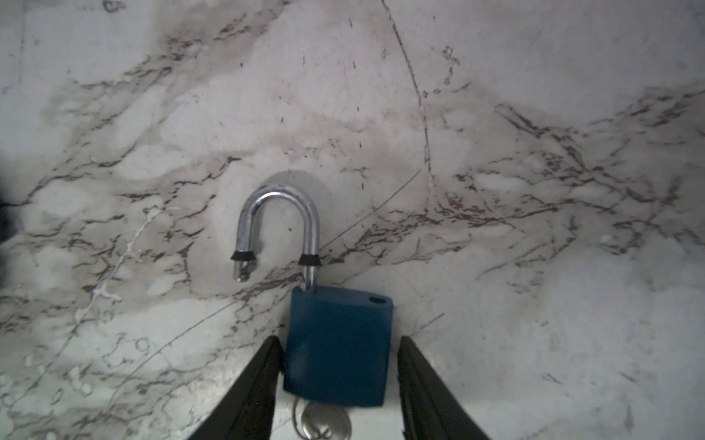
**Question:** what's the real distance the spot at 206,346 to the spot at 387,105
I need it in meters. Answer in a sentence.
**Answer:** The distance separating the spot at 206,346 and the spot at 387,105 is roughly 0.116m.

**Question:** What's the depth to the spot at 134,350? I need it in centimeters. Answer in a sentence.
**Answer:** In this image, the depth of the spot at 134,350 is roughly 10.0cm.

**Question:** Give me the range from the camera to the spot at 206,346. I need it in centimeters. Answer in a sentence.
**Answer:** The spot at 206,346 is at a depth of 10.0cm.

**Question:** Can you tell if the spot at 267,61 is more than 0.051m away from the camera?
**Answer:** yes

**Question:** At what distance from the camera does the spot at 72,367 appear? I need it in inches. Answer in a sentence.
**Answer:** The spot at 72,367 appears at a camera distance of 3.9in.

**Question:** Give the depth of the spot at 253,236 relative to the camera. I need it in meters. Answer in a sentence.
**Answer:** From where the picture was taken, the spot at 253,236 is about 0.099m away.

